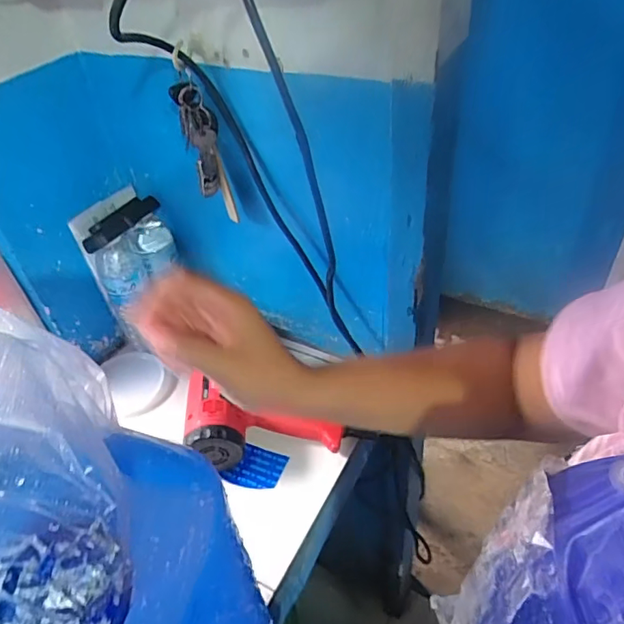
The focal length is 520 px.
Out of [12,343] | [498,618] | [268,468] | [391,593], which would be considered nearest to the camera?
[12,343]

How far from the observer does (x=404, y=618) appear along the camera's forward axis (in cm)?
118.2

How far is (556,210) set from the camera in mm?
1527

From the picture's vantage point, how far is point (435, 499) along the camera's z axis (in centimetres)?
142.9

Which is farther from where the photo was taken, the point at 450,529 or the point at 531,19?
the point at 450,529

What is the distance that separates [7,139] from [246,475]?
0.464m

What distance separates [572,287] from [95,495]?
1940mm

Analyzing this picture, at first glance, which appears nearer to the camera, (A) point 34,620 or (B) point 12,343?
(A) point 34,620

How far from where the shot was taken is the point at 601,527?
0.239 meters

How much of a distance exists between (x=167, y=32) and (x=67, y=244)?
0.288 meters

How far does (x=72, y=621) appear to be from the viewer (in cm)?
14.3

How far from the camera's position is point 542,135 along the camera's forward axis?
127.0cm

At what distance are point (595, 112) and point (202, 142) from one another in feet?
3.800

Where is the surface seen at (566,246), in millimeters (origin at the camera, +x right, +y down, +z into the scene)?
(825, -211, 1669)

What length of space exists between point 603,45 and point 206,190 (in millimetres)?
1015

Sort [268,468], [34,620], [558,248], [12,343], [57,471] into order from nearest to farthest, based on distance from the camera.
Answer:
[34,620] < [57,471] < [12,343] < [268,468] < [558,248]

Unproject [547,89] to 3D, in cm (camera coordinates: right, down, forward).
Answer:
(52.3, -49.6, 114.8)

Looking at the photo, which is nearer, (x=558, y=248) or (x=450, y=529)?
(x=450, y=529)

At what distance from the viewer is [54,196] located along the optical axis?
0.632m

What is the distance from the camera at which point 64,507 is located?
15.6 centimetres

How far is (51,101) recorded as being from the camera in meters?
0.585

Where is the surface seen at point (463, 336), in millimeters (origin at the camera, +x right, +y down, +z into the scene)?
(557, 89, 1898)

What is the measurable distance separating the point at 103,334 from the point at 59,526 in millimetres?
653
